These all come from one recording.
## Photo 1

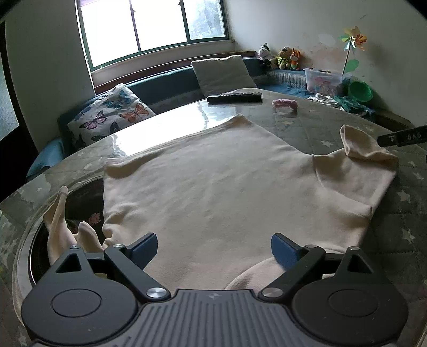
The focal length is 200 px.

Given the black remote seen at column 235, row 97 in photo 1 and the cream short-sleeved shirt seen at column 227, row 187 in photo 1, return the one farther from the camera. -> the black remote
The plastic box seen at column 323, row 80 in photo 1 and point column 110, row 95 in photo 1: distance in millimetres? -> 1827mm
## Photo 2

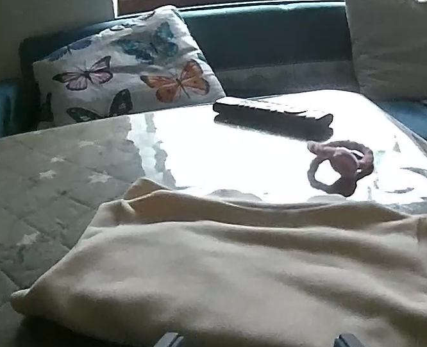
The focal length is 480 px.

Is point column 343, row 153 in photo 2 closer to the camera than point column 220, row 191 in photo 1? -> no
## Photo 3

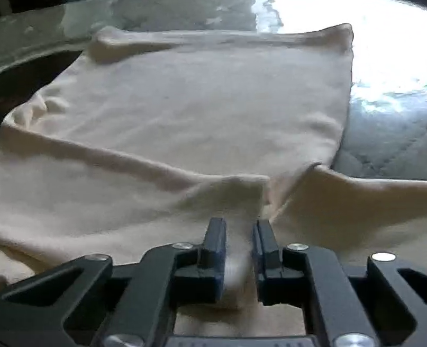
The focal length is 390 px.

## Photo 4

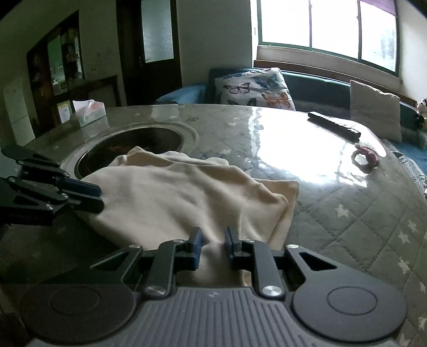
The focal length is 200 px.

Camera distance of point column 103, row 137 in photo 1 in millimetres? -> 1209mm
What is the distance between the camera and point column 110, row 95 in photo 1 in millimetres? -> 1329mm
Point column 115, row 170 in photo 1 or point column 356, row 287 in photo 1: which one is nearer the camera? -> point column 356, row 287 in photo 1
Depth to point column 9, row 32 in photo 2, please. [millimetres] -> 1949mm
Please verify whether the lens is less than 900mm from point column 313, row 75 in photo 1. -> no
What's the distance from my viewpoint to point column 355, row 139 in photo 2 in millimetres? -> 503mm
